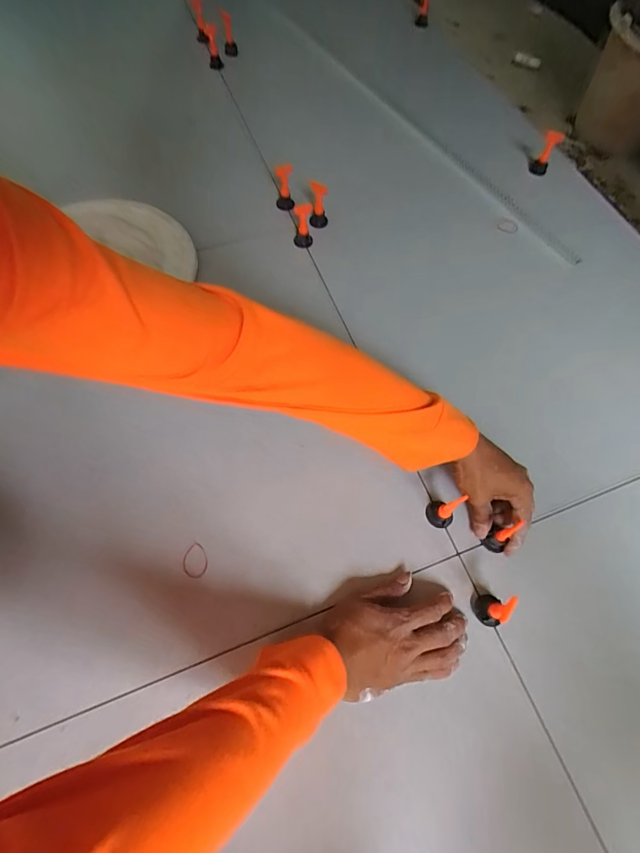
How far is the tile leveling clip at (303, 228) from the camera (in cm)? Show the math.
Edge pixels: (302, 203), (302, 248)
Real size ≈ 7.5 cm
Size in pixels = 248 - 203 = 45 px
Focal length ≈ 390 px
Distance = focal length × real size / size in pixels = 390 × 7.5 / 45 = 65.0 cm
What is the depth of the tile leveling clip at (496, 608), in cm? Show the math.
Edge pixels: (470, 604), (517, 604)
Real size ≈ 5.2 cm
Size in pixels = 517 - 470 = 47 px
Distance = focal length × real size / size in pixels = 390 × 5.2 / 47 = 43.1 cm
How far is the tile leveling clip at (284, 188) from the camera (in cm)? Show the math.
Edge pixels: (283, 164), (285, 211)
Real size ≈ 8.4 cm
Size in pixels = √((285 - 283)² + (211 - 164)²) = 47 px
Distance = focal length × real size / size in pixels = 390 × 8.4 / 47 = 69.7 cm
